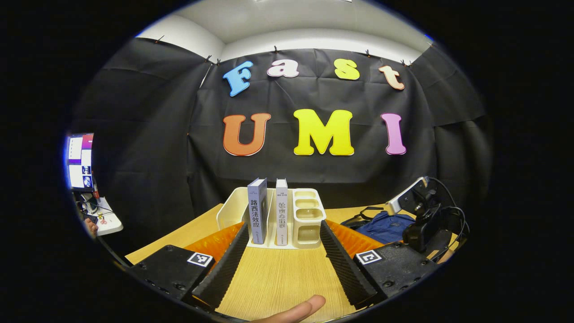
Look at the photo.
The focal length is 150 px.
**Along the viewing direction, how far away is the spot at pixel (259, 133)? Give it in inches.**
I'd estimate 31.0 inches.

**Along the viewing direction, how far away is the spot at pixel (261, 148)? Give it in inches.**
I'd estimate 31.0 inches.

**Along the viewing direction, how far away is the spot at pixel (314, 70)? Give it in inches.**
I'd estimate 29.8 inches.

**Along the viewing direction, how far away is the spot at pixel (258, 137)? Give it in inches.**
I'd estimate 31.0 inches.

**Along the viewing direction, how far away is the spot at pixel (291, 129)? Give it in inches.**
I'd estimate 30.7 inches.

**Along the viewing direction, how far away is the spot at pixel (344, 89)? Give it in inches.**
I'd estimate 28.6 inches.

